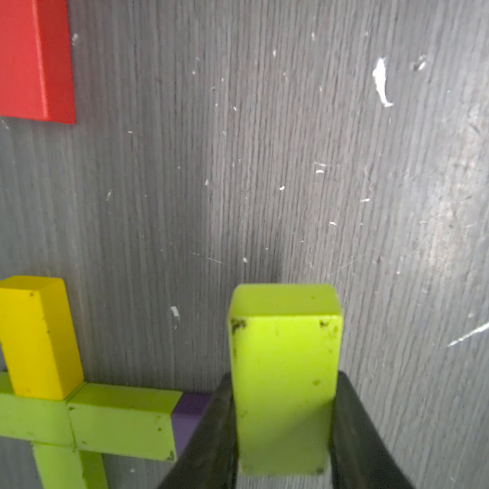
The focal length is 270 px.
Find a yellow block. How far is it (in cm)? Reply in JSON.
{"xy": [29, 302], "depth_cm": 13.3}
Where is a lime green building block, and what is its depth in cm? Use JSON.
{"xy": [70, 469], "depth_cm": 16.0}
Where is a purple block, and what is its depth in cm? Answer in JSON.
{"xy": [192, 404], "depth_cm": 14.3}
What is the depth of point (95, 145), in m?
0.124
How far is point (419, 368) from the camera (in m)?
0.128
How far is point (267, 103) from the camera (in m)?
0.110
